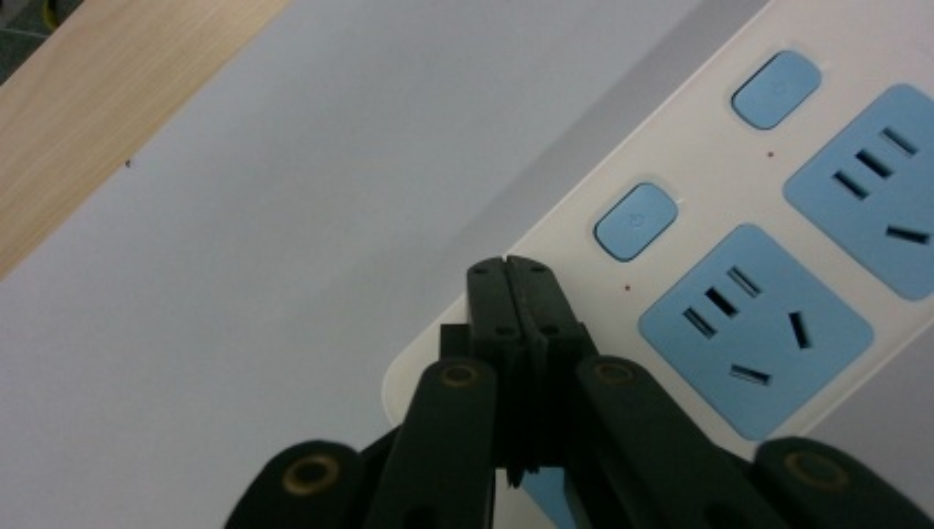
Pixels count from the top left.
A ruler laid along the small blue button at (783,82) would read about 1.9 centimetres.
The span of the small blue button at (783,82) from edge to edge is 1.1 centimetres.
In the real scene, the power strip at (734,247) and the small blue button at (783,82) are separated by 3.9 centimetres, point to point.
